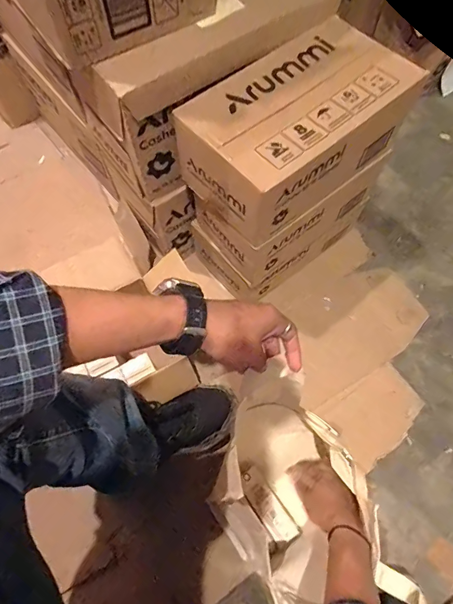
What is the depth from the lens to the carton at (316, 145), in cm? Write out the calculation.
Edge pixels: (196, 195), (396, 52)
Physical size across the view ≈ 35.1 cm
Size in the image = √((396 − 196)² + (195 − 52)²) = 246 px
Focal length ≈ 380 px
Depth = focal length × physical size / size in the image = 380 × 35.1 / 246 = 54.2 cm
